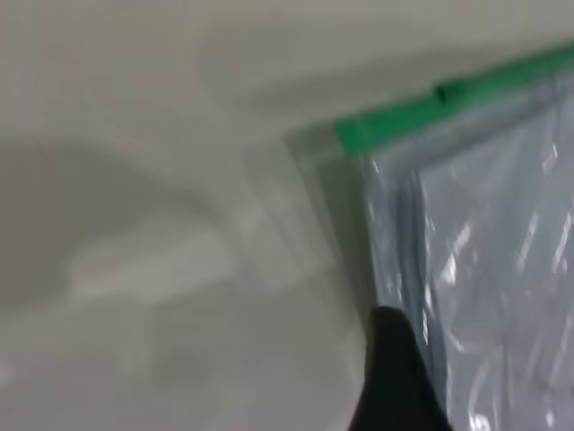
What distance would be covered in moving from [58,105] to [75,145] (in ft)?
0.039

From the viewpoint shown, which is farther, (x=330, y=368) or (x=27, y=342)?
(x=330, y=368)

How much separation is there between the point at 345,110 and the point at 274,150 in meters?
0.035

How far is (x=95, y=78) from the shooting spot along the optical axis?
0.540 feet

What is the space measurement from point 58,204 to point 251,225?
0.061 metres

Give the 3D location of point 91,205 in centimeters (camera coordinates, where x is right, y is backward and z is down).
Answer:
(-5.9, -16.2, -0.5)

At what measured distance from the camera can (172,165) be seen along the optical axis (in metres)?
0.175

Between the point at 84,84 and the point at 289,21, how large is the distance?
7.8 cm

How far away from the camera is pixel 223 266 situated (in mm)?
183

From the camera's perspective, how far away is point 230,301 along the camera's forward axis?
0.183 meters

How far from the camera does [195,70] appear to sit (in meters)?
0.181

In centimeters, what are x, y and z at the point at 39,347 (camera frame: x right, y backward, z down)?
(-7.0, -15.3, 3.5)

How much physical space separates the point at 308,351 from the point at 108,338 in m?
0.071

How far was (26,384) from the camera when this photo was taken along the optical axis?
151mm

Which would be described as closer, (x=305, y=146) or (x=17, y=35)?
(x=17, y=35)

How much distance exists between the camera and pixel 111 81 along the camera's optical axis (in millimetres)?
167

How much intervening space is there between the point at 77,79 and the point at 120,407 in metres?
0.097

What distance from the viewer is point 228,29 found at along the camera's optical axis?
188 millimetres

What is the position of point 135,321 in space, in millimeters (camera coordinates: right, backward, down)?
(-48, -167, 30)

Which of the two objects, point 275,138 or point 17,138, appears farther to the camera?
point 275,138

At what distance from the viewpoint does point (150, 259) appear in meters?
0.171
